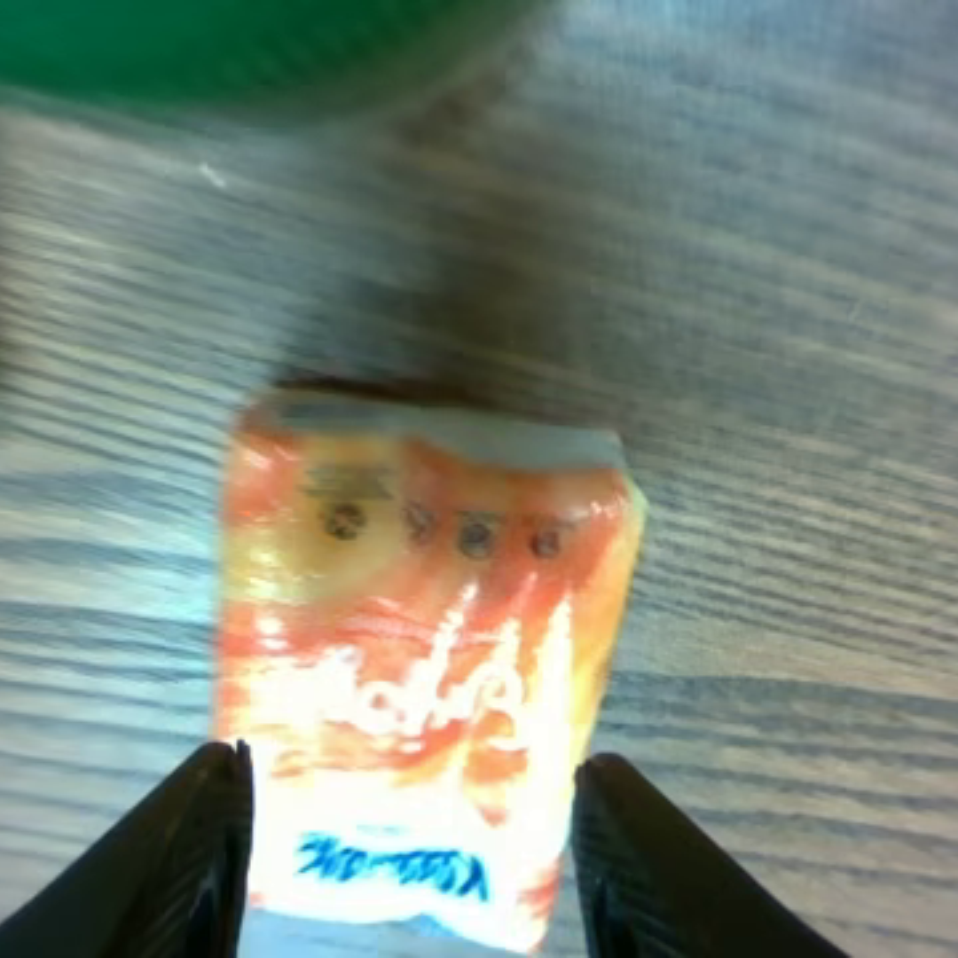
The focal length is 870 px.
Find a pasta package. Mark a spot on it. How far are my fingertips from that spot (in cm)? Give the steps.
Where the fingertips would meet: at (411, 792), depth ≈ 9.5 cm
Pasta package: at (435, 528), depth ≈ 10.4 cm
Ahead = object depth - fingertip depth = 10.4 - 9.5 = 0.9 cm
Right of the fingertips ≈ 0.3 cm
Down from the fingertips ≈ -2.9 cm
Straight-line distance = √(ahead² + right² + down²) = √(0.9² + 0.3² + (-2.9)²) = 3.1 cm
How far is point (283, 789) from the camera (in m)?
0.11
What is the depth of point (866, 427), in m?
0.12
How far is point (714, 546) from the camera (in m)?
0.13
